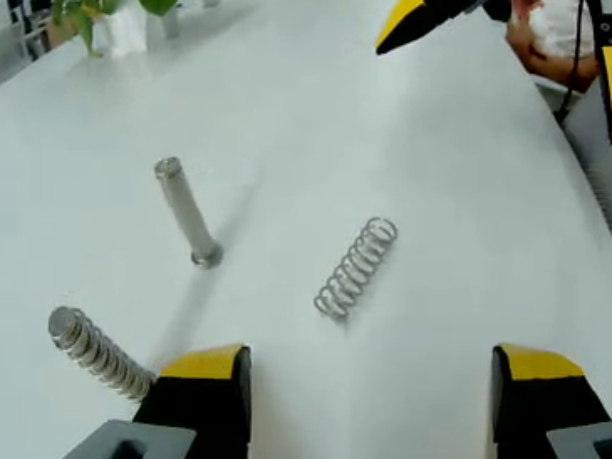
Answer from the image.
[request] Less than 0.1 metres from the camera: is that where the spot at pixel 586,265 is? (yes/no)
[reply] no
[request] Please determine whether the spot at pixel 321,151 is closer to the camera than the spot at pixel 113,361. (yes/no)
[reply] no
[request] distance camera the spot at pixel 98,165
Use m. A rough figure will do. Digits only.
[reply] 0.26
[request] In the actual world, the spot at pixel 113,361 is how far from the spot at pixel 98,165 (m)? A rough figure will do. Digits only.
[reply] 0.21
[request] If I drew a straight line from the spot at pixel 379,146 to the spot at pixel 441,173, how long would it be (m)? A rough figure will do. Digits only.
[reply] 0.05
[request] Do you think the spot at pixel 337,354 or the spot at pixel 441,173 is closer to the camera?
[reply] spot at pixel 337,354
